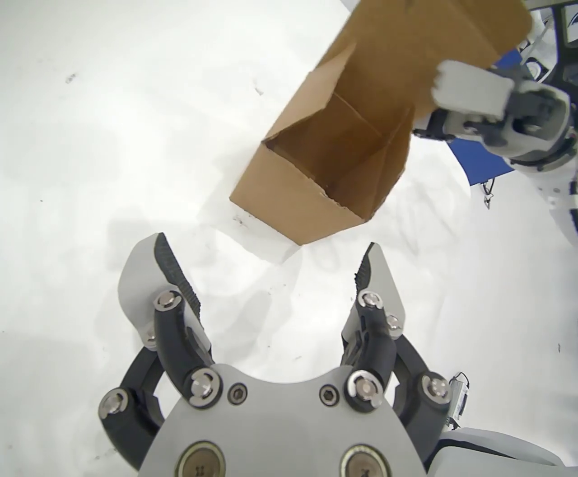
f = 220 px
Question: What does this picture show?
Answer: It shows an open, empty-looking cardboard box on a white surface, with my gripper in front of it and another robotic device at its side.

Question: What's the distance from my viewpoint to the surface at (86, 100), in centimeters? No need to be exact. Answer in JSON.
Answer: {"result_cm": 15}

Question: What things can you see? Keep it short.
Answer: A cardboard box, two robot grippers, a white surface and something blue.

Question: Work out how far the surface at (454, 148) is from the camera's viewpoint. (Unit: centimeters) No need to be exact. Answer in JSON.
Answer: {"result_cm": 83}

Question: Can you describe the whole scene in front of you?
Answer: My open two-fingered gripper is above a white surface, facing an open brown cardboard box. Another robotic arm or gripper reaches in from the right and is beside the box's raised flap. Something blue is partly visible behind that arm.

